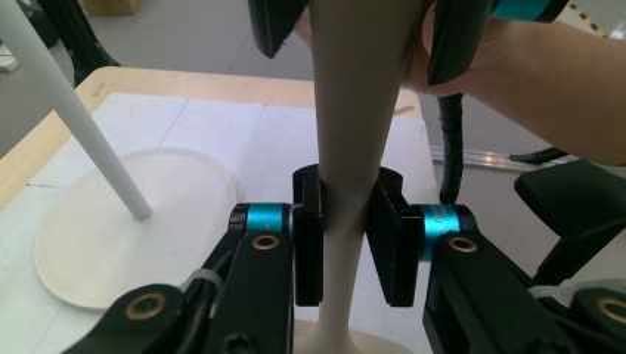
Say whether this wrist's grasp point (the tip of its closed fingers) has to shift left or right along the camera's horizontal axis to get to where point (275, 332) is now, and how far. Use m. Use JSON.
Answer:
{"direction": "left", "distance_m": 0.016}

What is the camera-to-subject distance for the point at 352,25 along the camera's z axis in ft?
0.20

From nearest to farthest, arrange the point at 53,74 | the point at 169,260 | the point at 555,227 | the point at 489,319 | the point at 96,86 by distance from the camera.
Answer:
the point at 489,319 < the point at 53,74 < the point at 169,260 < the point at 555,227 < the point at 96,86

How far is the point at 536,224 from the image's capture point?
1.12 m

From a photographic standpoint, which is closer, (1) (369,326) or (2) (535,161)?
(1) (369,326)

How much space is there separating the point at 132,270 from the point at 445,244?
12.62 inches

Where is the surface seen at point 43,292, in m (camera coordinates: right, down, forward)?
(-0.255, 0.111, 0.301)

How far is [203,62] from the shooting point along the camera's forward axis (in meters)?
1.66

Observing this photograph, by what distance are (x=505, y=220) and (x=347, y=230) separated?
1243mm

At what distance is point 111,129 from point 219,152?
167mm

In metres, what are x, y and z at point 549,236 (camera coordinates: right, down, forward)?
(0.821, 0.210, 1.091)

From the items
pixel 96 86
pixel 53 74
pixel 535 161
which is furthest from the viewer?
pixel 535 161

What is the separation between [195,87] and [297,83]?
0.570 feet

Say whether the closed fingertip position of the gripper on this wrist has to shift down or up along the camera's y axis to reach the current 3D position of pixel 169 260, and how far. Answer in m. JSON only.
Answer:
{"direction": "down", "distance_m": 0.077}

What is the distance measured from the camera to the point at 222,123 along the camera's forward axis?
466mm

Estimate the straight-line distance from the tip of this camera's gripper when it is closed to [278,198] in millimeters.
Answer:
274

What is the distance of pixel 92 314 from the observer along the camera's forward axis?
0.29m

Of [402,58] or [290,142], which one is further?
[290,142]

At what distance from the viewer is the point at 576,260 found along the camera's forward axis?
0.47 metres

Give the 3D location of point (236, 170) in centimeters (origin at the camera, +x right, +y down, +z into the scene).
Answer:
(-9.5, -0.7, 40.7)

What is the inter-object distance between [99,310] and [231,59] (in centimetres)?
160.7

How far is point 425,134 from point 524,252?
852 mm

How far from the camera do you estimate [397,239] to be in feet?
0.23

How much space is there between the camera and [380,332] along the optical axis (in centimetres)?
28.6

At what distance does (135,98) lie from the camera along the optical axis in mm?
500

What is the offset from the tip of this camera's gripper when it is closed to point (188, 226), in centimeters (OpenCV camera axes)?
(-14.2, 4.7, 22.7)

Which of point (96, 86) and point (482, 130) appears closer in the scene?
point (96, 86)
